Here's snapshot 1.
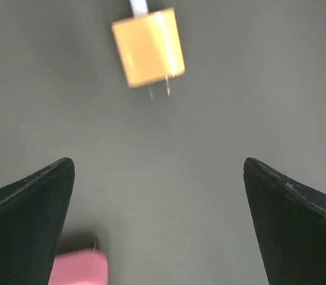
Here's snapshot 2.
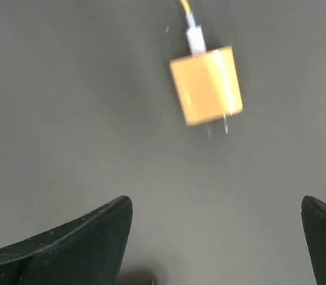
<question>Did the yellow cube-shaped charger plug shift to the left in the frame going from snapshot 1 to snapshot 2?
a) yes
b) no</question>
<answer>b) no</answer>
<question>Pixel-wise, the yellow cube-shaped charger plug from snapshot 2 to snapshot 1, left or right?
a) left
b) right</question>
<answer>a) left</answer>
